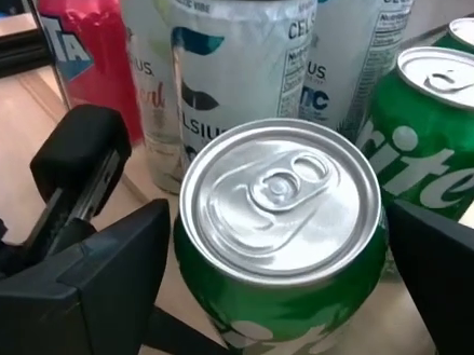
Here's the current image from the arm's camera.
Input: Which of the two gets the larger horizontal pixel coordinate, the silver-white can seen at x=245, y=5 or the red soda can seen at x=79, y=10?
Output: the silver-white can
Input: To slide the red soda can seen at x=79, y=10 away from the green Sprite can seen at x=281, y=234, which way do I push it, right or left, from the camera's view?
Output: left
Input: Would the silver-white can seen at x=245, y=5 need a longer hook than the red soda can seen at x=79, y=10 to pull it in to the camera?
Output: no
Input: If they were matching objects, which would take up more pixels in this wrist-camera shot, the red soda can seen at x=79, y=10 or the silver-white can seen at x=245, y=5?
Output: the silver-white can
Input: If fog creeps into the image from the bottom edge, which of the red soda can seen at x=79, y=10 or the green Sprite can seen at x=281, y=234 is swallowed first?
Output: the green Sprite can
